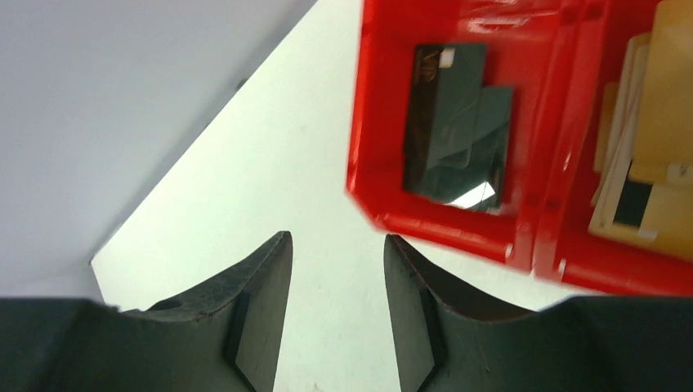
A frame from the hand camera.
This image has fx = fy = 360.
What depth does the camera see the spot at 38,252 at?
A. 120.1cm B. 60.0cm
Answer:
B
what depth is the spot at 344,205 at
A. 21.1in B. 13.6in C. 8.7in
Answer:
B
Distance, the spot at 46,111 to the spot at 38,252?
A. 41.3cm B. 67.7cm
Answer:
A
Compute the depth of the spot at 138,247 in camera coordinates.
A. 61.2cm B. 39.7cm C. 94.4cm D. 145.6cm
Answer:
A
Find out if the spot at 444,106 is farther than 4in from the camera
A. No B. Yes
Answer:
B
